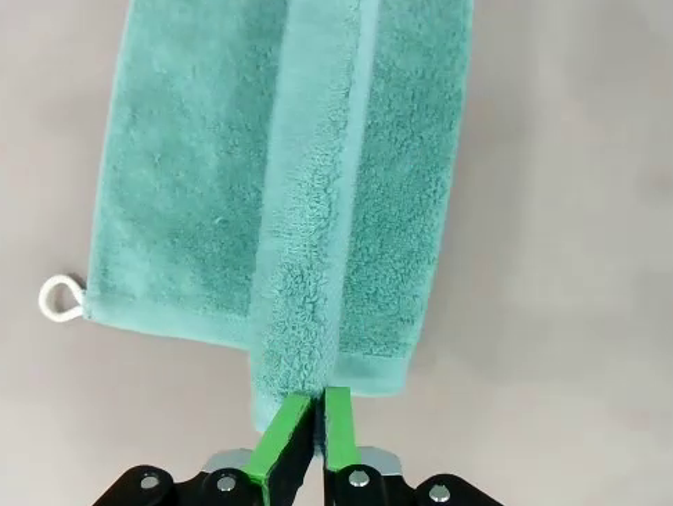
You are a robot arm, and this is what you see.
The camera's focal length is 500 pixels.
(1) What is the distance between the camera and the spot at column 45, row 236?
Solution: 25.9cm
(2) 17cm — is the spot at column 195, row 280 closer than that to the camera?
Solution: no
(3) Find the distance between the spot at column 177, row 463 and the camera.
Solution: 27.2cm
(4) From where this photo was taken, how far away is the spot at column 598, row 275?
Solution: 25.6cm
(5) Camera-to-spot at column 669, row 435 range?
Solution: 26.7cm
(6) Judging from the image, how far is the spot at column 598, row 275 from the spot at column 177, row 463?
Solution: 26.8cm
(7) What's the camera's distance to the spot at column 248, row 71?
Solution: 24.3cm
